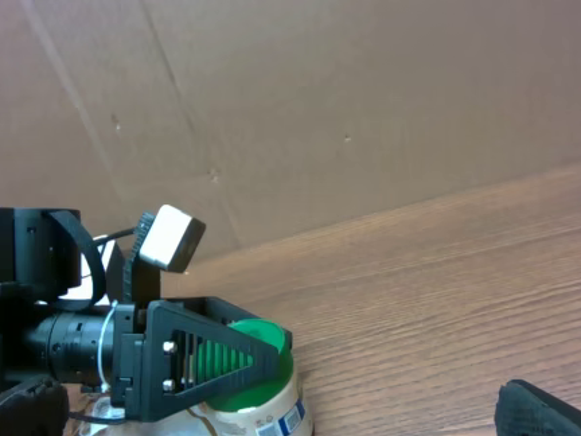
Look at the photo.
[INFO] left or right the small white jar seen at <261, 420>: left
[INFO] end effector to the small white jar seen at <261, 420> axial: 13.1 centimeters
